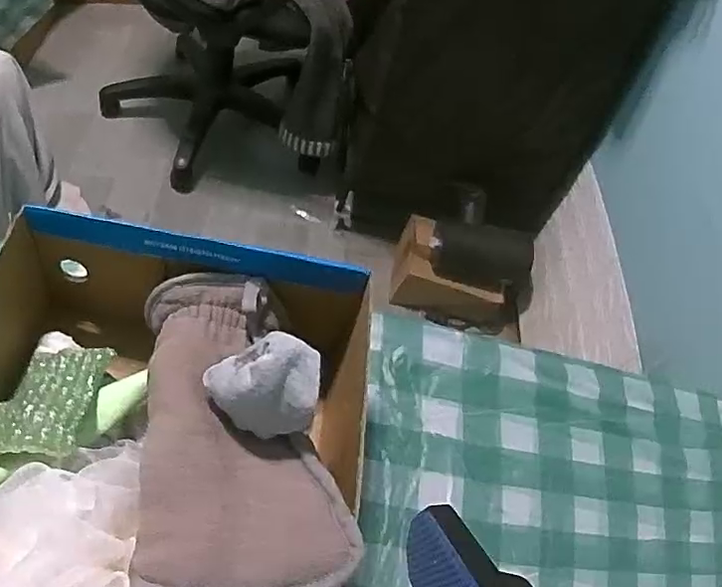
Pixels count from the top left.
Q1. Does pixel <543, 427> sit beyond the 0.3 m mark from the camera?
A1. yes

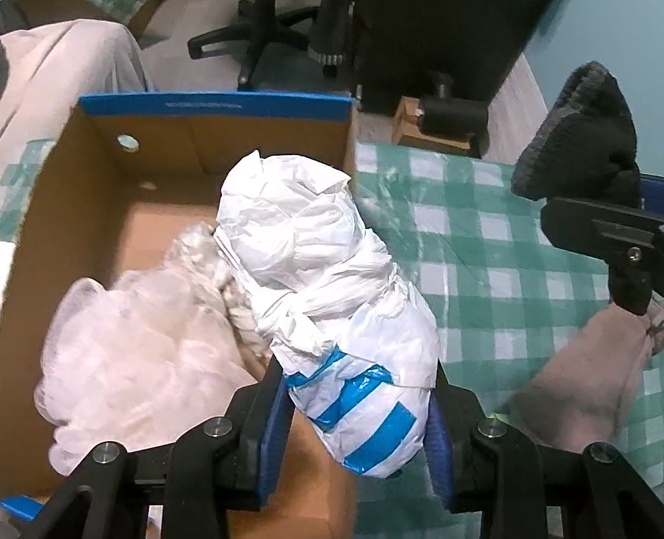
Q2. Does pixel <391, 295> sit beyond the 0.04 m mark from the camera?
A2. yes

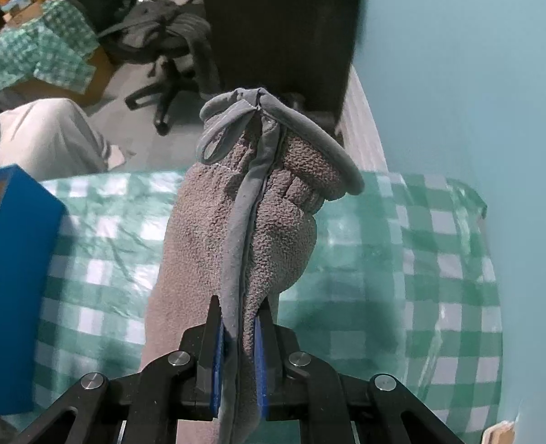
Q3. Does pixel <374, 273> sit beyond the 0.2 m mark from the camera?
A3. yes

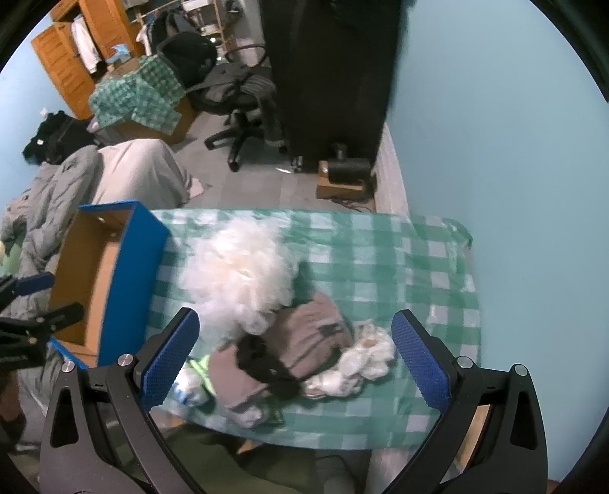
Q4. Does pixel <265, 115> sit beyond the 0.7 m mark from the camera?
A4. yes

